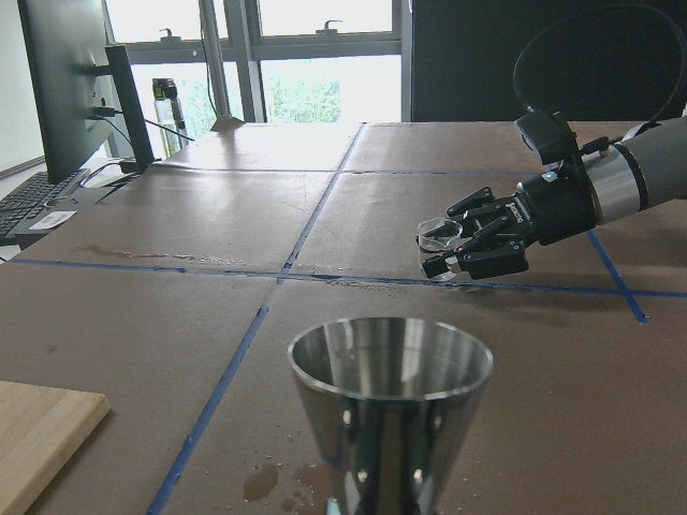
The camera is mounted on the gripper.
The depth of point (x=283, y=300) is 58 centimetres.
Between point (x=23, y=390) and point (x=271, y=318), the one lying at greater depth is point (x=271, y=318).
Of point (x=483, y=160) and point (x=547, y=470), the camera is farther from point (x=483, y=160).
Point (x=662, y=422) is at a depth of 39 centimetres.
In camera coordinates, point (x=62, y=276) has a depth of 65 centimetres.
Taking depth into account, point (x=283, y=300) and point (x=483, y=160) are 60 centimetres apart.
